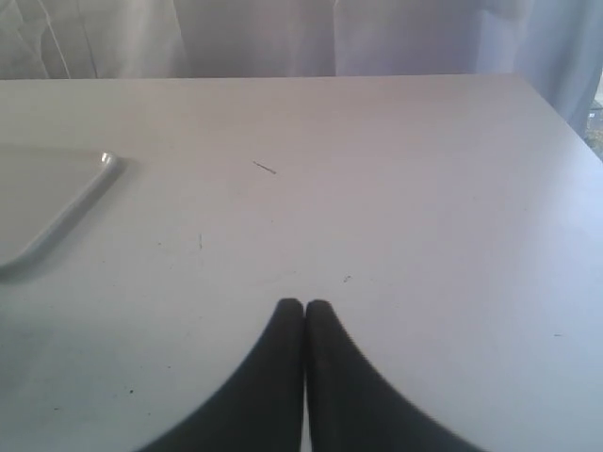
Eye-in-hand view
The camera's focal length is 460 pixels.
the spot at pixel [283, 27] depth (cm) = 70.0
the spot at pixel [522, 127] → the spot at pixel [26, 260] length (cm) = 50.9
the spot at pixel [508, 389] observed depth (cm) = 26.5
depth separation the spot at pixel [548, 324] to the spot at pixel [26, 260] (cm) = 8.0
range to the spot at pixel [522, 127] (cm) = 52.3
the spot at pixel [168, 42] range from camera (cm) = 72.7
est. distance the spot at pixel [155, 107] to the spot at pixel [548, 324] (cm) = 52.0
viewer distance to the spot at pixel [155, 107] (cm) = 62.2
